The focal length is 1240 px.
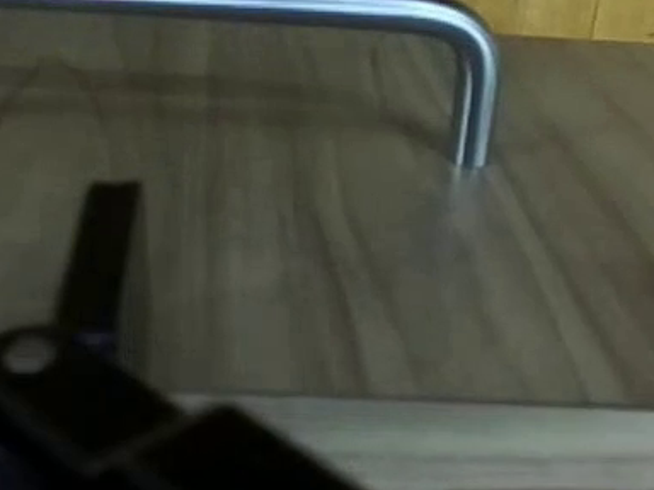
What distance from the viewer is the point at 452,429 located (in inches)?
6.26

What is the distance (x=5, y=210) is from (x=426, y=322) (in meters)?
0.07

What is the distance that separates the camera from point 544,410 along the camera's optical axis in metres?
0.16

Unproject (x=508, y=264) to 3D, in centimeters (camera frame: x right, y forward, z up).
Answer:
(2.7, 19.1, -0.3)

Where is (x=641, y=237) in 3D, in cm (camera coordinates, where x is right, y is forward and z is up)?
(5.0, 20.5, 0.2)

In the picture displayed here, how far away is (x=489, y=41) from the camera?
21.0cm

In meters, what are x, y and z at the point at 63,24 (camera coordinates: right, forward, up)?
(-0.058, 0.265, 0.048)

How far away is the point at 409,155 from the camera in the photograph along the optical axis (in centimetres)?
22.4

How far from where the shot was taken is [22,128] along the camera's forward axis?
0.22m

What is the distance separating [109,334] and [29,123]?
0.11 meters

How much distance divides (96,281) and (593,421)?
6.7 cm

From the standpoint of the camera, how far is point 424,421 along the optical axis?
158mm

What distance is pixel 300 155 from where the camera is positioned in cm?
21.8

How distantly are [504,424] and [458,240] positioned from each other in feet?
0.14

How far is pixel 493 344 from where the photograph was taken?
0.17 m

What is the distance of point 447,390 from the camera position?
6.30 inches
